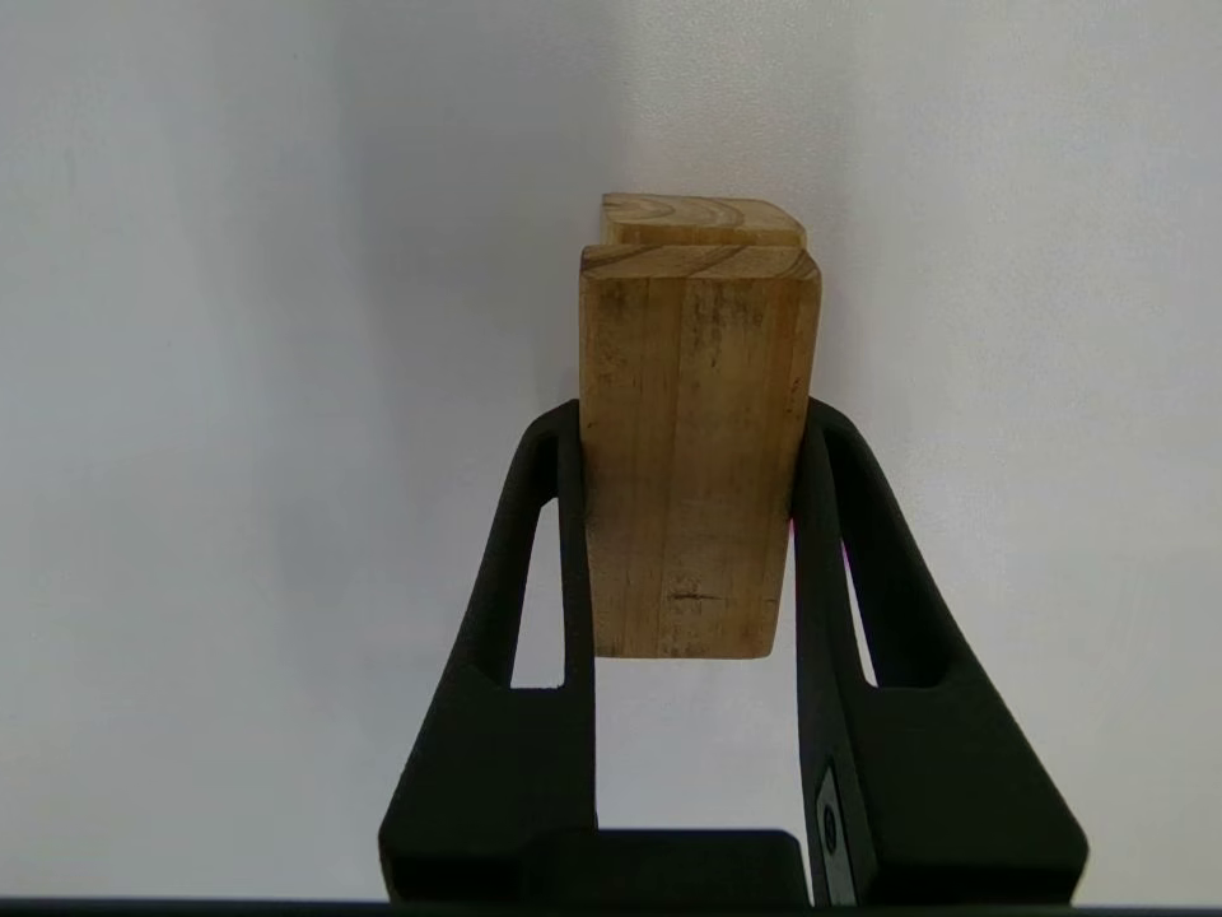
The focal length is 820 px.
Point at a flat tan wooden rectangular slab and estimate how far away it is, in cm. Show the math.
Position in the image: (691, 447)
Edges: (585, 449), (796, 452)
Apparent size = √((796 - 585)² + (452 - 449)²) = 211 px
Real size ≈ 3.1 cm
Depth = focal length × real size / apparent size = 820 × 3.1 / 211 = 12.0 cm
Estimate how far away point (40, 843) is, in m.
0.23
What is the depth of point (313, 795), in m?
0.23
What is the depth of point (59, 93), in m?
0.15
